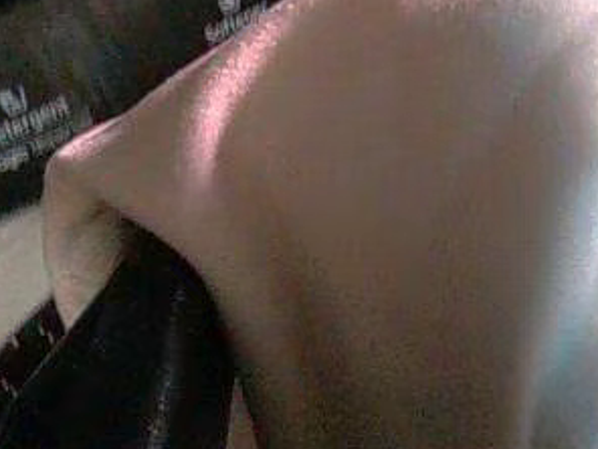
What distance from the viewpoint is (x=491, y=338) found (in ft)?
0.206

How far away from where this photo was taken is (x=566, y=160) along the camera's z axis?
0.060 metres

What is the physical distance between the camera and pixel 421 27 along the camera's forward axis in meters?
0.068

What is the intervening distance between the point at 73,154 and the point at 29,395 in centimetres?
2.8

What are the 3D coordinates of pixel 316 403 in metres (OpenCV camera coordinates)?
(0.002, 0.016, 0.076)

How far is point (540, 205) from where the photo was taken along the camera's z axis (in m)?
0.060

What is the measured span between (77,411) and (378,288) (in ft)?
0.087

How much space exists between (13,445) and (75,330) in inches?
0.44

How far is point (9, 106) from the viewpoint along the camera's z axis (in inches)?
12.18

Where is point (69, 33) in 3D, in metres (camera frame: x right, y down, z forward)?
(-0.085, -0.071, 0.302)

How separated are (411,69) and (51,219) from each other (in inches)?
1.80

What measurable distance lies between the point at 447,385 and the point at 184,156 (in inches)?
1.27

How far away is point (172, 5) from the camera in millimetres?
311

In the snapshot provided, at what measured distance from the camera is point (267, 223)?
0.246 ft

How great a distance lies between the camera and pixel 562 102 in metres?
0.061

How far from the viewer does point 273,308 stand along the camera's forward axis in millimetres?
75

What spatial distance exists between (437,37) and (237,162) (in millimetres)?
22

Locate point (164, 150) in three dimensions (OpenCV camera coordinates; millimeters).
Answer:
(-13, -7, 80)
